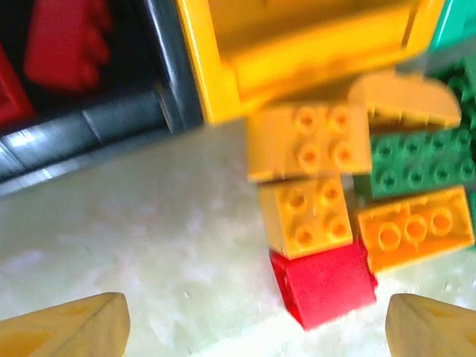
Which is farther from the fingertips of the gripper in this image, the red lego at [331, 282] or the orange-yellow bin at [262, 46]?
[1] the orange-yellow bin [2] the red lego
1
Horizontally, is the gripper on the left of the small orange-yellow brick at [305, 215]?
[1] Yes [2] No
1
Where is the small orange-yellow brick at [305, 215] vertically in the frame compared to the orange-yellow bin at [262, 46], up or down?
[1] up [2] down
2
